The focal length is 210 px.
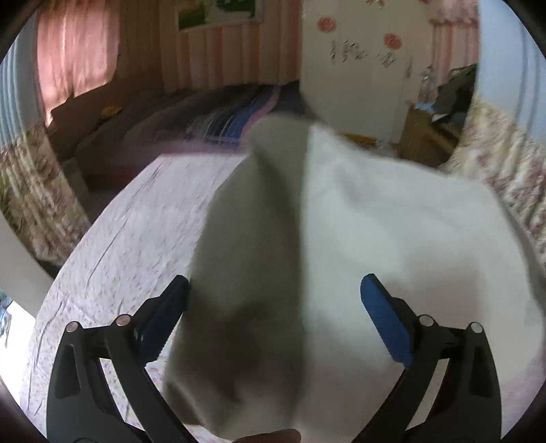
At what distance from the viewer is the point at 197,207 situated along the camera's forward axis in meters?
0.29

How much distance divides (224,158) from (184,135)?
0.94 meters

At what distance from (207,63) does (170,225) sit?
3.18m

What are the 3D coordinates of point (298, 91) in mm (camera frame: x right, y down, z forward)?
(287, -1437, 2079)

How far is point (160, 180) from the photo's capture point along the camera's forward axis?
0.35m

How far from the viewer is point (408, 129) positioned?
156.9cm

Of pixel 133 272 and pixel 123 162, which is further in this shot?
pixel 123 162

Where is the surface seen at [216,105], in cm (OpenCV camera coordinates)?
(-47.0, -93.9, 152.7)

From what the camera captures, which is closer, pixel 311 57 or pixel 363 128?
pixel 311 57

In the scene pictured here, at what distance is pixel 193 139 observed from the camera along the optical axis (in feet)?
3.70

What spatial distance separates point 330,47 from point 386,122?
1.11 metres

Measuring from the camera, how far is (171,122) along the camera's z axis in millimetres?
1255

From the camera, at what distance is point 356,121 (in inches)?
86.68

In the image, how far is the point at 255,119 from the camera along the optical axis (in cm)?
120.1

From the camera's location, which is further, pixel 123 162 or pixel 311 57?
pixel 311 57

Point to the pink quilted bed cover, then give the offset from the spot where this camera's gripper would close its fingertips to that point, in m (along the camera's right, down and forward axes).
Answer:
[113, 245], offset (-0.228, 0.005, 0.104)

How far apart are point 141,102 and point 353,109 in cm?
264.8

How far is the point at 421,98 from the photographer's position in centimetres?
170.0

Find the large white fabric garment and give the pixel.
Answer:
(392,218)
